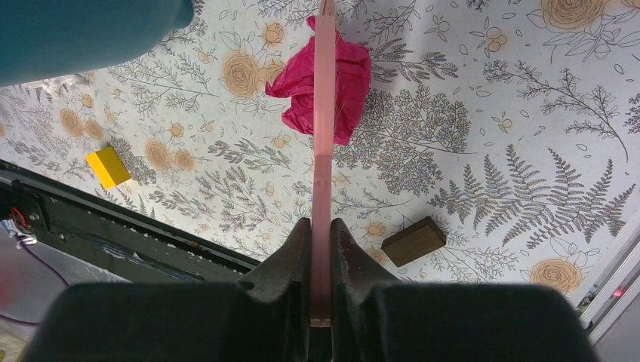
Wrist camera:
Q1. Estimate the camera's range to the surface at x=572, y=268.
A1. 11.9 in, roughly.

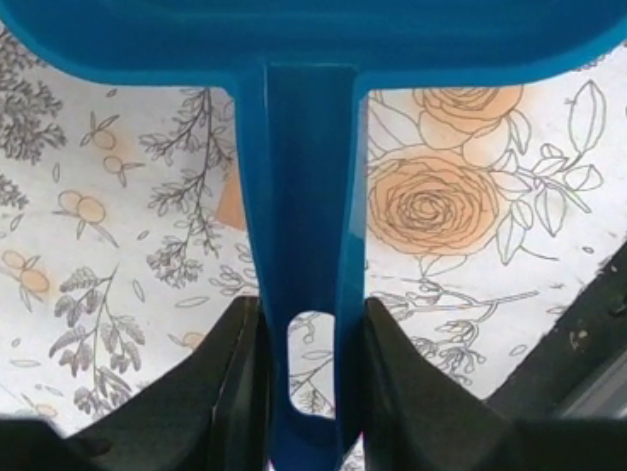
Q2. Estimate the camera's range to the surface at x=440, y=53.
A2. 4.6 in, roughly.

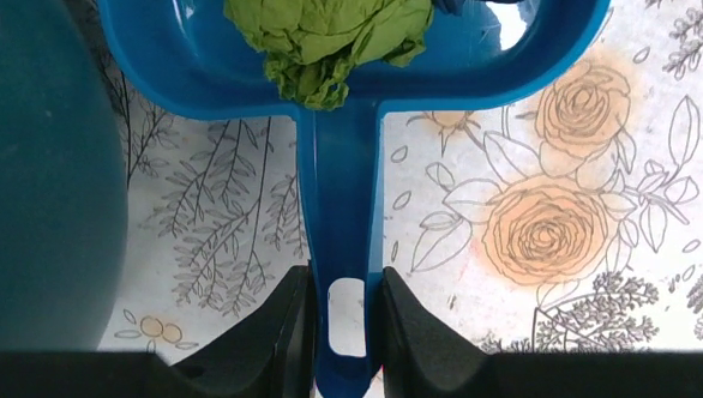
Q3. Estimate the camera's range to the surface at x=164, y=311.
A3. 7.6 in, roughly.

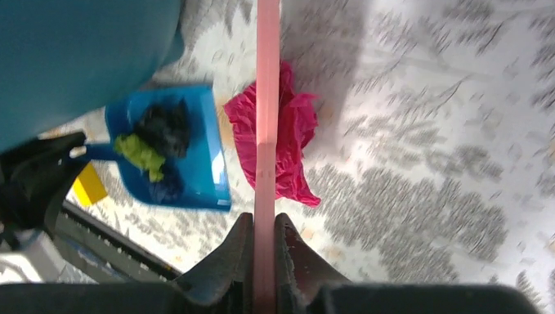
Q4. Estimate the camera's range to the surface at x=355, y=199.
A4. 11.2 in, roughly.

